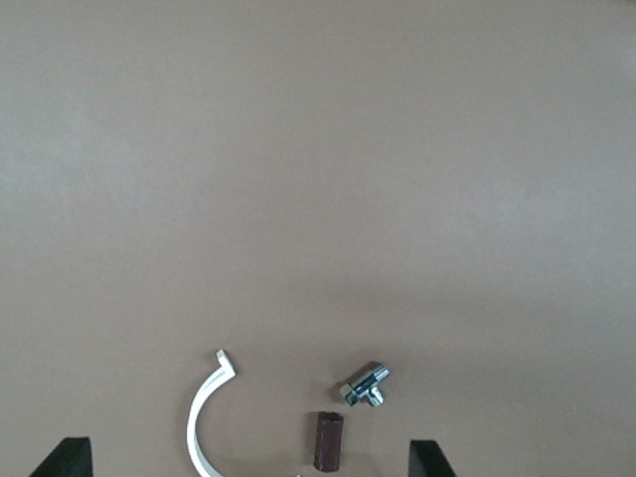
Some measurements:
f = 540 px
depth at the surface at (521, 423):
65 cm
d(the surface at (293, 278), the surface at (535, 85)):
35 cm
the surface at (606, 226) depth (from camera):
66 cm
distance from camera to the surface at (435, 361):
63 cm
